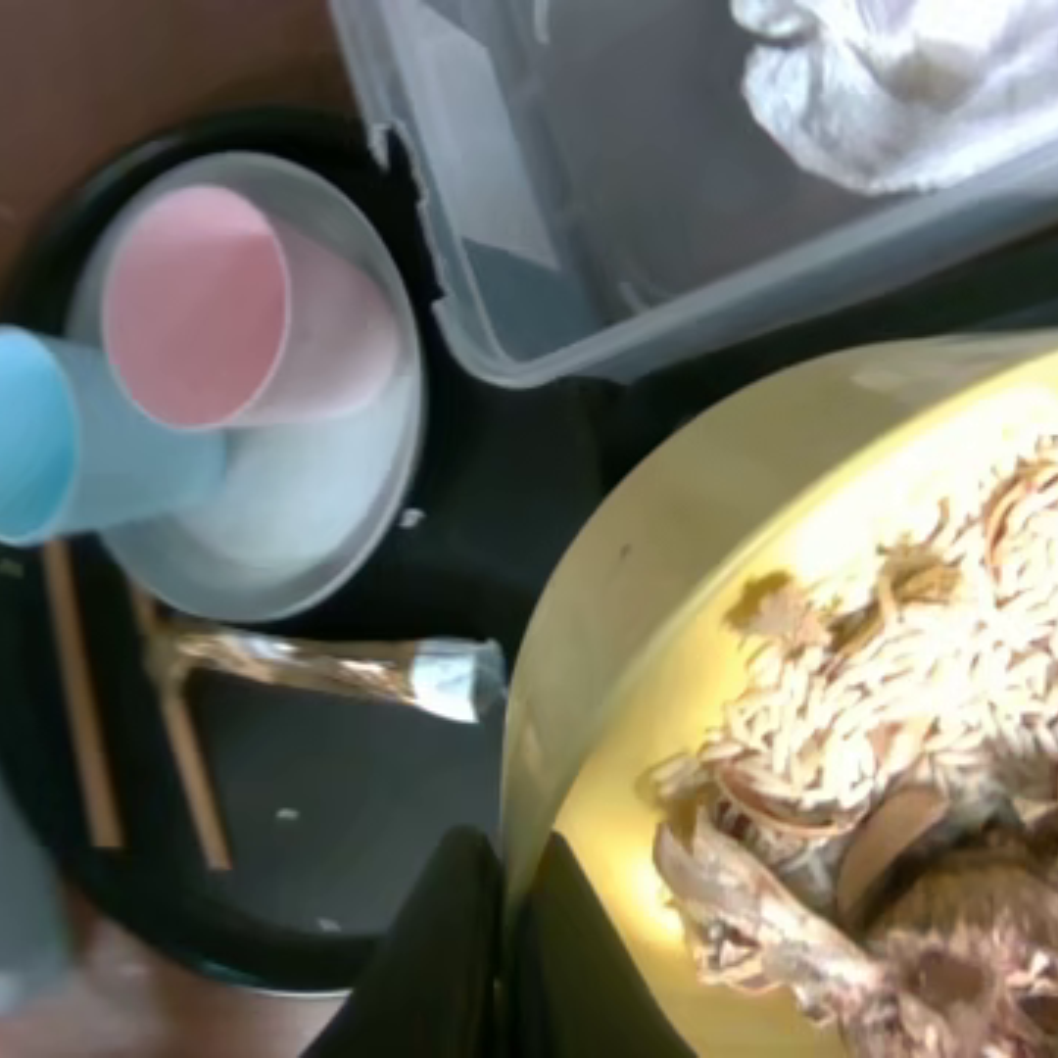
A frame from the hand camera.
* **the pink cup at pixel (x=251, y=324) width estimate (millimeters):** 94
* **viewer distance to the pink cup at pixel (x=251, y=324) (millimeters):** 307
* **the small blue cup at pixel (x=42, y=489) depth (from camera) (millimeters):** 368
